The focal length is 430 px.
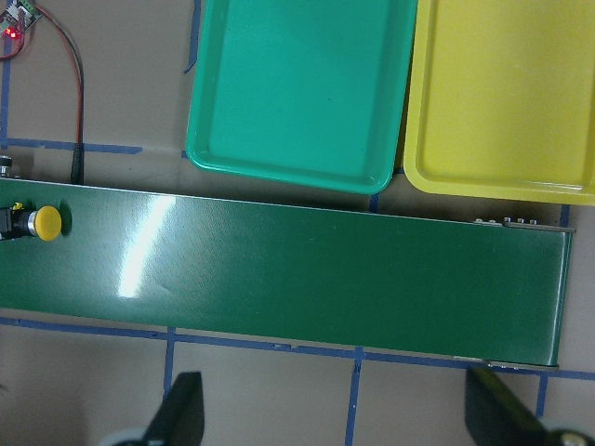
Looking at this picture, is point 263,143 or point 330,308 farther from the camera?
point 263,143

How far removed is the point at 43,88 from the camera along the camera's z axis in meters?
0.557

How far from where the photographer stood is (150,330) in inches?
22.18

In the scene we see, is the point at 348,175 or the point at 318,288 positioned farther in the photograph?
the point at 348,175

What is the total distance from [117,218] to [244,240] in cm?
14.6

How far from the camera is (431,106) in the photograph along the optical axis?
535 mm

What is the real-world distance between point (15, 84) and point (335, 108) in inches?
16.37

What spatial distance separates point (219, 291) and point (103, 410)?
25.8 cm

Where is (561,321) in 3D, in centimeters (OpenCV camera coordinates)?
(28.8, 10.8, 47.5)

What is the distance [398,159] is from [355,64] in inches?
5.09

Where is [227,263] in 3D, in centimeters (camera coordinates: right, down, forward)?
(-8.1, 4.5, 48.5)

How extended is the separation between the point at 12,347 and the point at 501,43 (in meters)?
0.742

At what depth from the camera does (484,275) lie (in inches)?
18.71

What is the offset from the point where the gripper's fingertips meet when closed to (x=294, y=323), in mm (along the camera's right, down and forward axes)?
(-18, 55, 325)

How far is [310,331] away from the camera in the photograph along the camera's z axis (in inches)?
19.08

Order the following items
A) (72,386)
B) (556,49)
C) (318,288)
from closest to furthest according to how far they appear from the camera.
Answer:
(318,288), (556,49), (72,386)

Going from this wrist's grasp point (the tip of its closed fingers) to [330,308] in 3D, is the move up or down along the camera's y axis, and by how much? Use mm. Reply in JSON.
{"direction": "down", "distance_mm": 38}

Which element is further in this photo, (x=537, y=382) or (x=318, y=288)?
(x=537, y=382)

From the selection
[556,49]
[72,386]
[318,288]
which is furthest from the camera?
[72,386]

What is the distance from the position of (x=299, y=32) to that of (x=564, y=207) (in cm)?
39.5

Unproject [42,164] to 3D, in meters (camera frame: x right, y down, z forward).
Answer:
(-0.334, -0.076, 0.561)

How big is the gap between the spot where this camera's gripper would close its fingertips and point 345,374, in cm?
42.2

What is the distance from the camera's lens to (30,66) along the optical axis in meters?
0.556

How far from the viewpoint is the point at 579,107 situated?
52.8 centimetres

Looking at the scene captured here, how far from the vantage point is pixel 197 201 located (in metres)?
0.485

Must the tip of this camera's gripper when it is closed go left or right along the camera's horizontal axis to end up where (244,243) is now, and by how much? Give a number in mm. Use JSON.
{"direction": "left", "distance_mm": 73}

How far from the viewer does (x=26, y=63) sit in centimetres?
55.6
